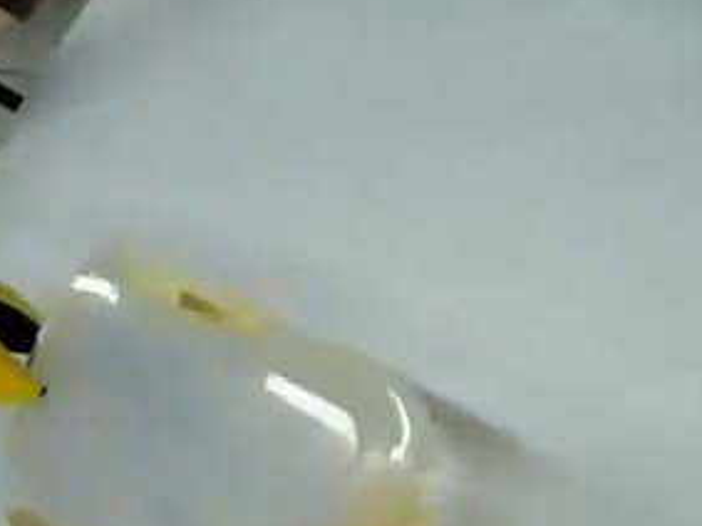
At what distance from the camera does point (623,75) appear? I need it in cm. Just the number.
Answer:
20.2
Is distance camera to point (162,95) smaller than 90 cm? Write 1 for yes and 0 for no.
Answer:
1
Depth check: is point (693,507) in front of point (117,85) from the camera's point of view? Write 1 for yes and 0 for no.
Answer:
1
Need to know if point (522,130) is further from the camera than point (16,140). Write 1 for yes and 0 for no.
Answer:
0
